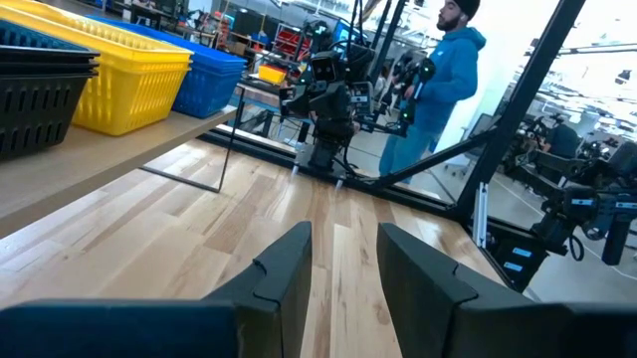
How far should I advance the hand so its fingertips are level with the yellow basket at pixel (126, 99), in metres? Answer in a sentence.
Depth-wise, along the approach, the yellow basket at pixel (126, 99) lies in front of the fingers by 0.154 m.
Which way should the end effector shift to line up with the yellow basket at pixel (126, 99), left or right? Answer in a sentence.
The lateral correction needed for the yellow basket at pixel (126, 99) is to the left.
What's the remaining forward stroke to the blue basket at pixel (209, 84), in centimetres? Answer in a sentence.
Only counting the approach direction, the blue basket at pixel (209, 84) is forward of the fingertip plane by 27.8 cm.
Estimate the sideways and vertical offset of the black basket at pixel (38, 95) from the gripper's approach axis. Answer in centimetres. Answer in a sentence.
The in-plane displacement from the gripper axis to the black basket at pixel (38, 95) amounts to 16.5 cm to the left and 4.0 cm up.
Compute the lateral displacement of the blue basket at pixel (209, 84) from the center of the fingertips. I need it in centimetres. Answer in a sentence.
For the fingers to line up with the blue basket at pixel (209, 84), the hand should shift 13.6 cm to the left.
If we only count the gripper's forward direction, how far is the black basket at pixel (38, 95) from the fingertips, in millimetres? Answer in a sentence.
The remaining forward travel before the fingers are even with the black basket at pixel (38, 95) is 83 mm.
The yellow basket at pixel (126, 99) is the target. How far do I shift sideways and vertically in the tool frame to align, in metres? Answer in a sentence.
To line the gripper up with the yellow basket at pixel (126, 99) in its own frame, it should move 0.159 m to the left and 0.031 m up.
